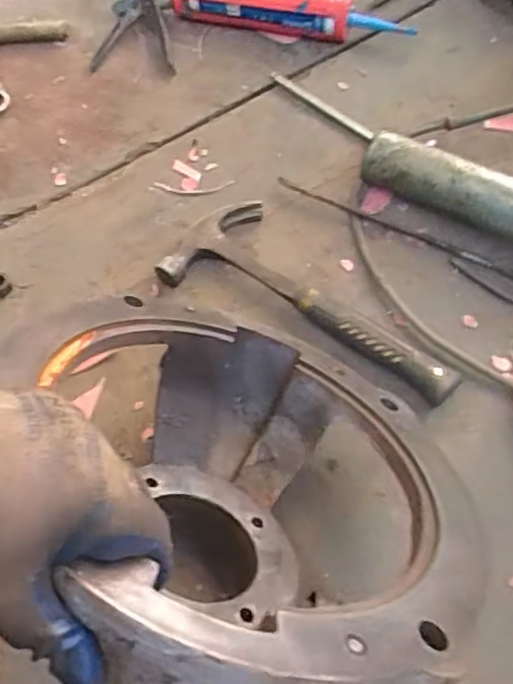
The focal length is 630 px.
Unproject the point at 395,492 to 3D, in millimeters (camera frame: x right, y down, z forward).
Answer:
(122, 133, 557)

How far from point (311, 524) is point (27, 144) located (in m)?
0.58

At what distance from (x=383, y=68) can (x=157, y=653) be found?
30.35 inches

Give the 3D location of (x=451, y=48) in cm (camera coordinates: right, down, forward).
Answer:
(25.4, -38.3, 82.9)

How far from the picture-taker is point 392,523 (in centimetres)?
54.9

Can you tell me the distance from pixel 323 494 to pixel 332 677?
290mm

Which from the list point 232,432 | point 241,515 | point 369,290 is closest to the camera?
point 241,515

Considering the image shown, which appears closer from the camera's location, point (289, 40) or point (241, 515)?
point (241, 515)

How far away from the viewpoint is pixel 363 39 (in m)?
0.86

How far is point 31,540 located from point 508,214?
0.56 metres

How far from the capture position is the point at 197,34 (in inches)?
34.75

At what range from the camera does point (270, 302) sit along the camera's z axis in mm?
656

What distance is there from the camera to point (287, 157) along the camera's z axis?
0.76 meters

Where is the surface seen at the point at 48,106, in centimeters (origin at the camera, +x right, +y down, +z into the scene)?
(-27.6, -31.2, 83.3)

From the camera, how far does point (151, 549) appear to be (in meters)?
0.29

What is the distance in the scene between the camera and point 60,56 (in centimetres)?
86.7

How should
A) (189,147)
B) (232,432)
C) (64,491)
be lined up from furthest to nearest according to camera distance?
1. (189,147)
2. (232,432)
3. (64,491)

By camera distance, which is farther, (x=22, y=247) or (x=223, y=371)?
(x=22, y=247)

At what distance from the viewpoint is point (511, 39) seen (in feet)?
2.75

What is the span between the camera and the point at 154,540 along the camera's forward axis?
29.0cm

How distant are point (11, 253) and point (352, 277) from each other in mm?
383

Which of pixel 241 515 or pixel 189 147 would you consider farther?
pixel 189 147

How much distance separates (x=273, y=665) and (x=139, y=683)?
6.5cm
